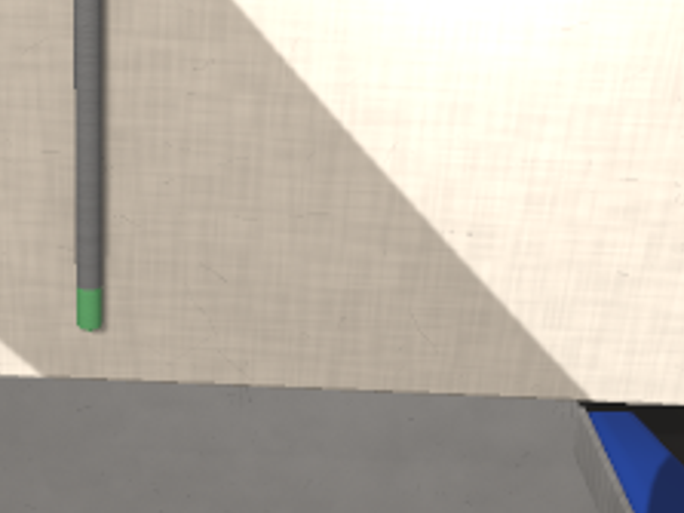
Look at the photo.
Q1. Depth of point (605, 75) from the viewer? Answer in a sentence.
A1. I'd estimate 40.0 centimetres.

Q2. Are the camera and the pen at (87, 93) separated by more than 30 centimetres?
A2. yes

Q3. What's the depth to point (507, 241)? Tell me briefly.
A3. Somewhere near 42.0 centimetres.

